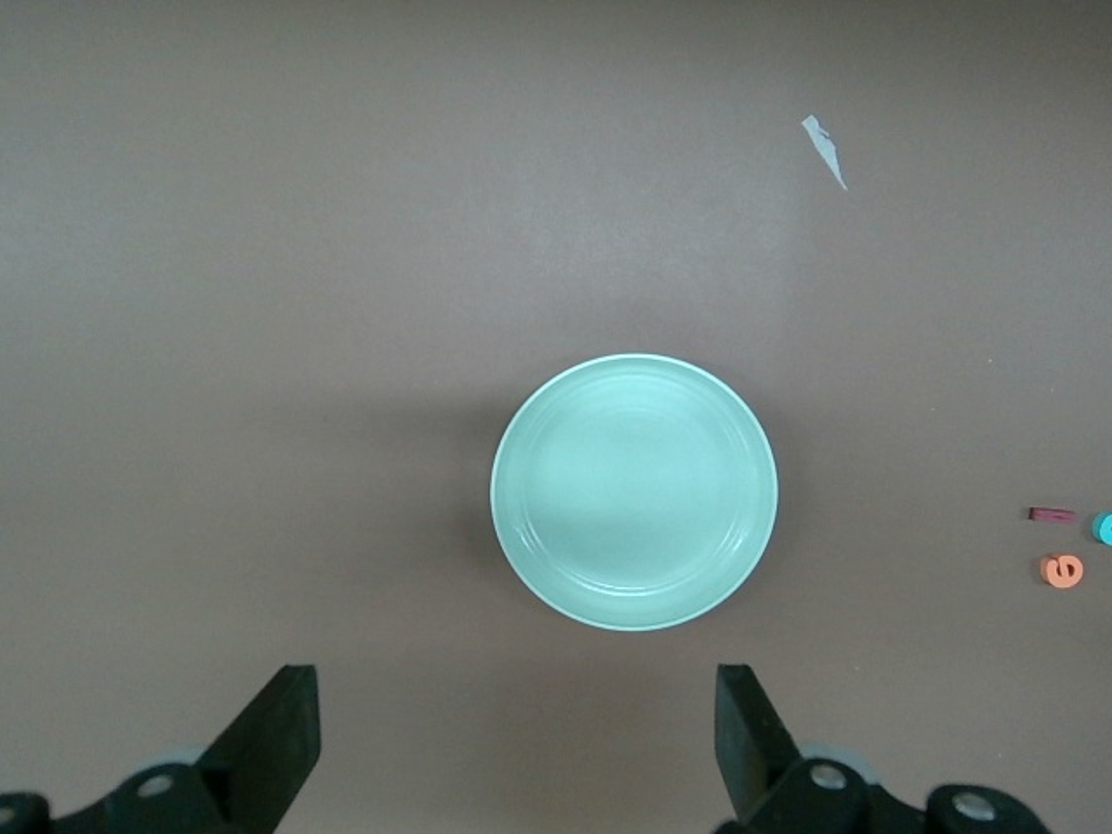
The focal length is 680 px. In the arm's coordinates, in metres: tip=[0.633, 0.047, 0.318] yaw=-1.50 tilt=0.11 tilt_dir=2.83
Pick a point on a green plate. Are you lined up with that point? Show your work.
Green plate: at (635, 492)
Going straight down, the gripper lands at: (565, 427)
Offset right in the picture ≈ 0.049 m
Offset up in the picture ≈ -0.049 m
Picture right, in the arm's axes = (cos(yaw), sin(yaw)) = (cos(-1.50), sin(-1.50)) = (0.071, -0.997)
Picture up, in the arm's axes = (-sin(yaw), cos(yaw)) = (0.997, 0.071)
Move = offset right × picture right + offset up × picture up = 0.049 × (0.071, -0.997) + (-0.049) × (0.997, 0.071) = (-0.045, -0.052) m
Target = tip + move = (0.633, 0.047) + (-0.045, -0.052) = (0.588, -0.005) m
Distance to move = √((-0.045)² + (-0.052)²) = 0.069 m
Lined up (within 0.02 m)? 0.069 ≥ 0.02, so no
